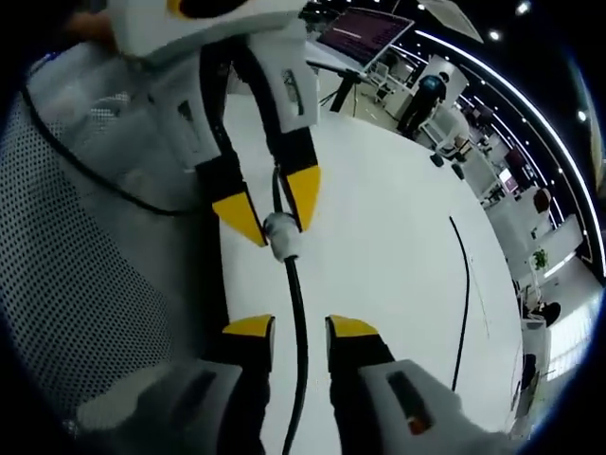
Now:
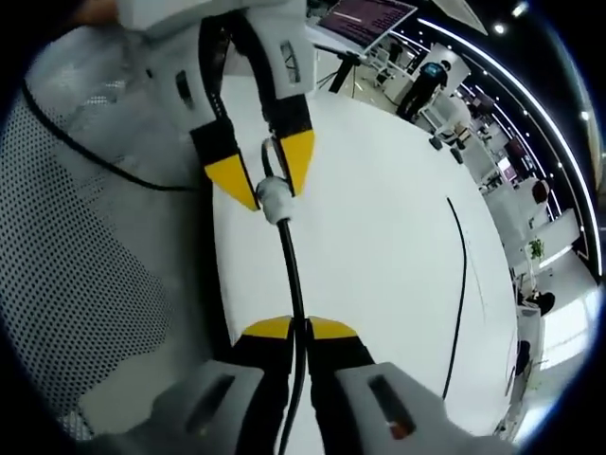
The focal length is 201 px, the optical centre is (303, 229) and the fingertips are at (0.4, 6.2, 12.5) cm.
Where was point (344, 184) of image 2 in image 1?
[347, 208]
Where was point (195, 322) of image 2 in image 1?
[199, 338]
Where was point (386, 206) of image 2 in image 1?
[389, 228]
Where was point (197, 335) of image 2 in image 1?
[200, 350]
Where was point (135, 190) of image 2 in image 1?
[140, 212]
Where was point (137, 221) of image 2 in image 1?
[142, 242]
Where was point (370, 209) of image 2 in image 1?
[373, 232]
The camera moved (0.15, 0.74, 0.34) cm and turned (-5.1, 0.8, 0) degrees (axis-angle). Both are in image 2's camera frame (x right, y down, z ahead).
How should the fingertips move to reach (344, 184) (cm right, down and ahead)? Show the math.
Same point in image 1: (347, 208)
Lens distortion: small
Corrected for the turn = (347, 208) rotated by (5.1, -0.8, 0) degrees = (345, 190)
Shift in y = 190 − 184 = 6 px, too small to triangulate
Estimated depth ≈ 30.2 cm
Right of the camera ≈ 6.4 cm
Down from the camera ≈ -7.1 cm
Offset = (right, down, depth) − fingertips = (6.4, -7.1, 30.2) − (0.4, 6.2, 12.5) = (6.0, -13.3, 17.7) cm
Between the fingers? no
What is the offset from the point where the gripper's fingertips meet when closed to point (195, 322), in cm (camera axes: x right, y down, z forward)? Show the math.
Same point in image 1: (199, 338)
Lens distortion: too large to triangulate
Estimated depth ≈ 15.5 cm
Right of the camera ≈ -10.2 cm
Down from the camera ≈ 8.8 cm
Offset = (right, down, depth) − fingertips = (-10.2, 8.8, 15.5) − (0.4, 6.2, 12.5) = (-10.6, 2.6, 3.0) cm
Between the fingers? no
